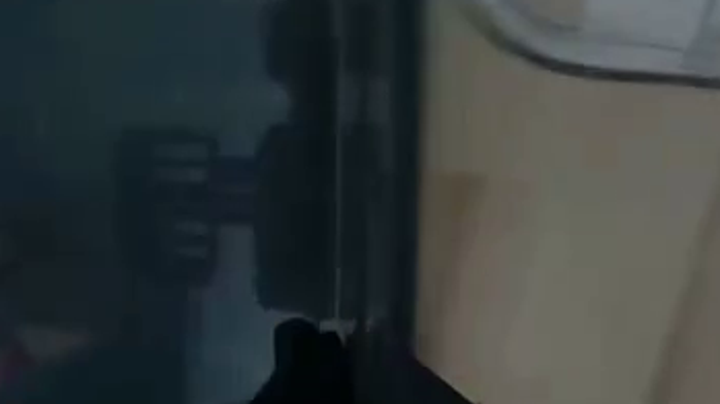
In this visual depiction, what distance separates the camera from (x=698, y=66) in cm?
21.4

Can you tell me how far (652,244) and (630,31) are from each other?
2.66 inches

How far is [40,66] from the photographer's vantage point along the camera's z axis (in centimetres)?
17.3

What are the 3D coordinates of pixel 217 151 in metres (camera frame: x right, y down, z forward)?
(-0.039, -0.014, 0.181)

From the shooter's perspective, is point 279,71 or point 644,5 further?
point 644,5

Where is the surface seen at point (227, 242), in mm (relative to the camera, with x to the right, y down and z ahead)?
(-37, 11, 184)

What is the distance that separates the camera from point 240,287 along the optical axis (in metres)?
0.18

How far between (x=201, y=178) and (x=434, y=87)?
0.09 metres

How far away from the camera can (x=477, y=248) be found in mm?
235

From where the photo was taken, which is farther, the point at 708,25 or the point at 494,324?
the point at 494,324

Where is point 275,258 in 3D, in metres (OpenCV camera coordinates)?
(-0.024, 0.016, 0.186)

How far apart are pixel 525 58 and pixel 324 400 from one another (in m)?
0.17

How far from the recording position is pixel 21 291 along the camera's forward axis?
0.590 feet

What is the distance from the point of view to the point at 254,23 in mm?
181

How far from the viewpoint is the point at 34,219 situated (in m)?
0.18

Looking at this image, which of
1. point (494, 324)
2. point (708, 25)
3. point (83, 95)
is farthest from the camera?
point (494, 324)

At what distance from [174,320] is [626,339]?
15.2cm

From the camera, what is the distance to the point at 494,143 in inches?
8.96

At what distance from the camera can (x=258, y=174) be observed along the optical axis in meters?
0.18

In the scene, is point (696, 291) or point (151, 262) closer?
point (151, 262)

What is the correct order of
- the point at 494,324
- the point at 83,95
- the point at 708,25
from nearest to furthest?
the point at 83,95, the point at 708,25, the point at 494,324

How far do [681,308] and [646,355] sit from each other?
2.0 centimetres

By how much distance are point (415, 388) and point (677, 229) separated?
17.2 centimetres
